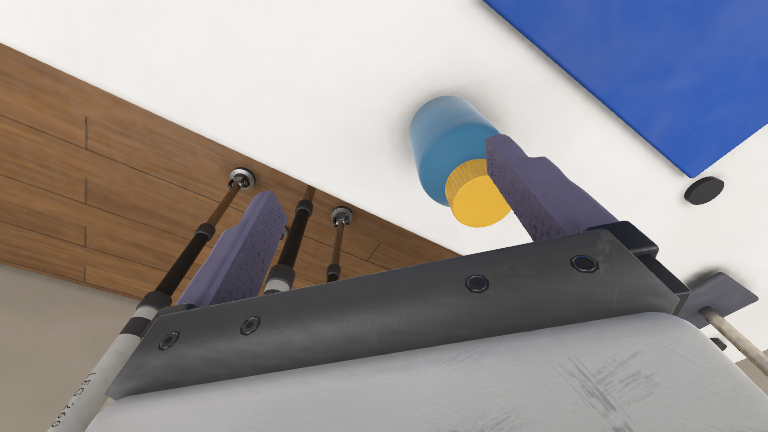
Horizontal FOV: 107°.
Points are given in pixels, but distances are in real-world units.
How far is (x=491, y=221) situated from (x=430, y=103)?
147 mm

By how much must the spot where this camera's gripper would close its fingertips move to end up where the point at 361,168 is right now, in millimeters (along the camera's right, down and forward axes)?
(-25, -40, 203)

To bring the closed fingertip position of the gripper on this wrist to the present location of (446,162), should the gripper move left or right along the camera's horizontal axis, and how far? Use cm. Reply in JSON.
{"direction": "right", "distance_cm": 5.2}

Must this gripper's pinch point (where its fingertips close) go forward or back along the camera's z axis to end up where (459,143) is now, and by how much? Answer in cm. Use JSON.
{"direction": "forward", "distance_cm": 7.3}

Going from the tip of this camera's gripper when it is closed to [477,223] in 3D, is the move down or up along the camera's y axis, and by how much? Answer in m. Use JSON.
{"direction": "down", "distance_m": 0.024}

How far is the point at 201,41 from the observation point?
27.2 cm

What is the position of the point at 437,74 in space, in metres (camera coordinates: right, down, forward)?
(0.055, -0.145, 0.295)

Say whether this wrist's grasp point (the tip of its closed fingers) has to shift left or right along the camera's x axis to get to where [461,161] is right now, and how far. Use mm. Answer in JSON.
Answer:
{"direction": "right", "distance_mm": 62}

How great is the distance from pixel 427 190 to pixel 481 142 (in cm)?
6.0

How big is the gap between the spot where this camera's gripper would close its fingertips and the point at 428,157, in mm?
100

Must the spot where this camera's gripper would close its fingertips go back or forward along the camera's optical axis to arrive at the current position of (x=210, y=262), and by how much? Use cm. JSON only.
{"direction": "back", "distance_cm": 4.0}

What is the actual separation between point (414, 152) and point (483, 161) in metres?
0.081

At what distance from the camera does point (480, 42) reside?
28.0 centimetres

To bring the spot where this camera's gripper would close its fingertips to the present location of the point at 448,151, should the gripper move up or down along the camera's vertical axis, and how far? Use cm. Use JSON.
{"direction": "up", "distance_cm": 3.2}

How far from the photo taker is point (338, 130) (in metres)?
0.326

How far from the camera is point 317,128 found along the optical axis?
32.4 cm

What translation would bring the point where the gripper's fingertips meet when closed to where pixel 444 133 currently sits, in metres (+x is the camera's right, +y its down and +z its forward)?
(0.051, -0.048, 0.081)

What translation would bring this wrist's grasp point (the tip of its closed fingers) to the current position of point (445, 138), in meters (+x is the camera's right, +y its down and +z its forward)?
(0.052, -0.043, 0.078)

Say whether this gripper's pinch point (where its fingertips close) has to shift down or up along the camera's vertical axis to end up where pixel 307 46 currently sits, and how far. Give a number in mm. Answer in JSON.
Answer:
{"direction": "up", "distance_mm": 144}

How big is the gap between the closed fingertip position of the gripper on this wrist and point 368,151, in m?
0.199
